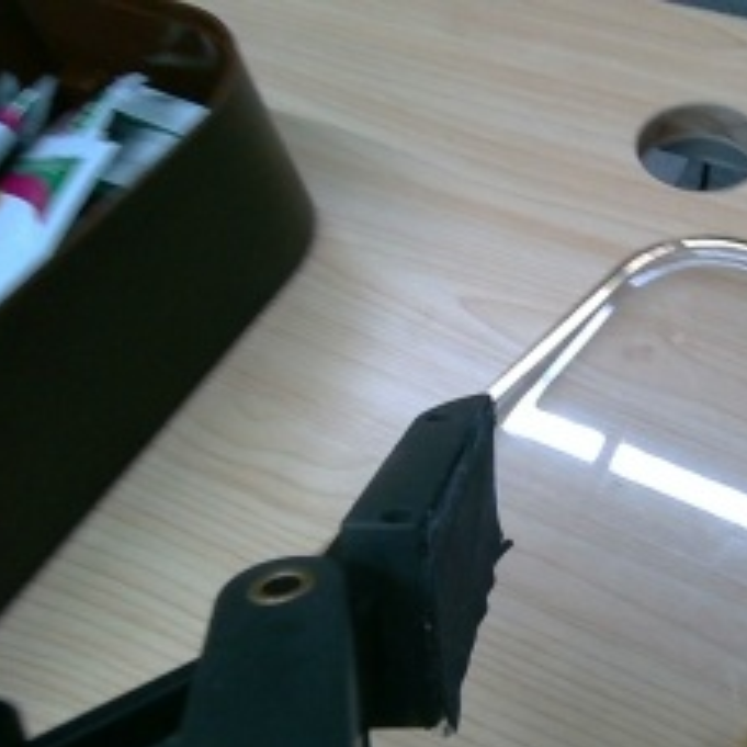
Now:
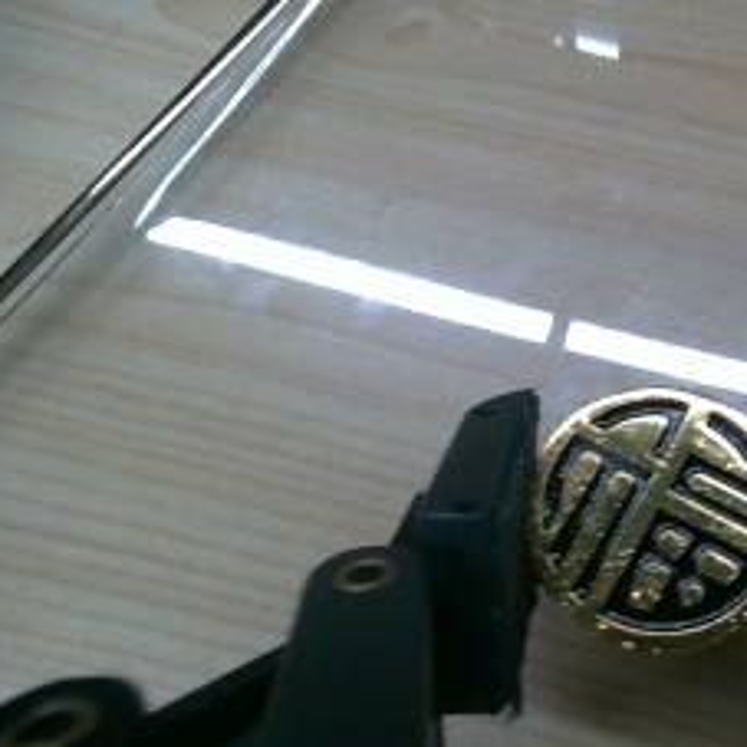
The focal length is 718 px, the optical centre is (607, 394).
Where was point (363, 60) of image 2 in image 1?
[605, 369]
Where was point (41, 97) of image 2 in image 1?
[376, 358]
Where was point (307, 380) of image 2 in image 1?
[558, 611]
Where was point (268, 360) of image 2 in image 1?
[531, 591]
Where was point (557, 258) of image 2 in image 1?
[738, 548]
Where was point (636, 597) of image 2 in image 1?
out of view
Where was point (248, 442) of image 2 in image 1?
[515, 652]
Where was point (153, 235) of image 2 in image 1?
hidden
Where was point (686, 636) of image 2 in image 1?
out of view
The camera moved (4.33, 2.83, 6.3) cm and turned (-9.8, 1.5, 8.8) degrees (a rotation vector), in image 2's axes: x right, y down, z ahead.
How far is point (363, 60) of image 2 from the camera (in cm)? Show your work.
In image 1: (605, 369)
Lens distortion: small
Corrected for the turn = (605, 369) rotated by (9.8, -1.5, -8.8) degrees = (573, 247)
Parallax in x = 573 − 363 = 210 px
Pixels from centre = 573 − 607 = -34 px
Depth = (focal length × move right − pixels from centre × move ahead) ÷ parallax = (718 × 4.33 − (-34) × 6.3) ÷ 210 = (3108.94 − (-214.2)) ÷ 210 = 3323.14 ÷ 210 = 15.8 cm
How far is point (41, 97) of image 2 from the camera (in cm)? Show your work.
In image 1: (376, 358)
Lens distortion: small
Corrected for the turn = (376, 358) rotated by (9.8, -1.5, -8.8) degrees = (338, 271)
Parallax in x = 338 − 41 = 297 px
Pixels from centre = 338 − 607 = -269 px
Depth = (focal length × move right − pixels from centre × move ahead) ÷ parallax = (718 × 4.33 − (-269) × 6.3) ÷ 297 = (3108.94 − (-1694.7)) ÷ 297 = 4803.64 ÷ 297 = 16.2 cm
